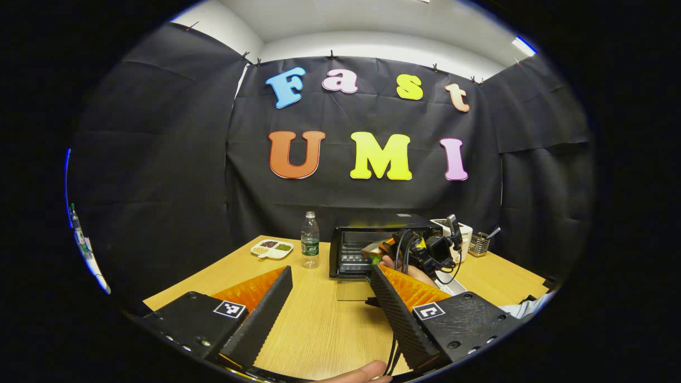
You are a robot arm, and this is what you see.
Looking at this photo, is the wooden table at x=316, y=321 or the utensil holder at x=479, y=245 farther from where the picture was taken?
utensil holder
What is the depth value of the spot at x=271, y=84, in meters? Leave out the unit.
0.858
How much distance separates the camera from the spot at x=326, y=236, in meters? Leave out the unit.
0.911
